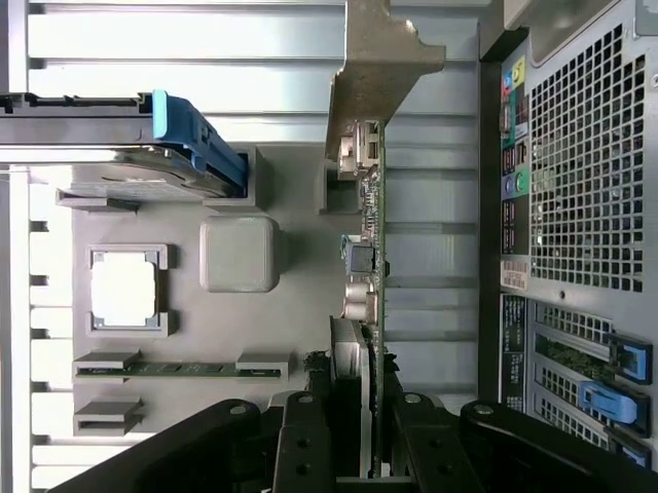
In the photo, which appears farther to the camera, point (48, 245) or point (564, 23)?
point (48, 245)

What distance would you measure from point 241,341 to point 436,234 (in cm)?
16.2

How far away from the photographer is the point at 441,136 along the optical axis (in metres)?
0.29

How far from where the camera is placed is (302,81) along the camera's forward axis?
0.30 meters

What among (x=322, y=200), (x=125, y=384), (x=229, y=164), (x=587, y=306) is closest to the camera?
(x=587, y=306)

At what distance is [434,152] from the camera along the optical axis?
295 millimetres

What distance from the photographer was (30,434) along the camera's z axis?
30.2 centimetres

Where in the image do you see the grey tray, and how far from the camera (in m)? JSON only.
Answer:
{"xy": [299, 319], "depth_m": 0.294}

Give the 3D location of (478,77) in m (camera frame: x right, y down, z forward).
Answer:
(0.105, -0.122, 0.281)

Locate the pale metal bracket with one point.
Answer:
(379, 62)

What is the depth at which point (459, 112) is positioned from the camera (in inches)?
11.59

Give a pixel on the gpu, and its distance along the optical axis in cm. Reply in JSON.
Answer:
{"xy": [367, 258], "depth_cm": 14.1}

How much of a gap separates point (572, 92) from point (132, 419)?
1.106 ft

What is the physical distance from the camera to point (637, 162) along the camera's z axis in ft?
0.52

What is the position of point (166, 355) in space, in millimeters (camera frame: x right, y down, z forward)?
(-118, 76, 293)

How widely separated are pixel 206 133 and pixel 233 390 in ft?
0.64

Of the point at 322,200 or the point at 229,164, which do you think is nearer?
the point at 229,164

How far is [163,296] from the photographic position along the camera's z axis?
0.946ft

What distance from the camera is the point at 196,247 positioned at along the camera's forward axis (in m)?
0.29

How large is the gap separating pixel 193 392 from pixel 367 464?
208 mm
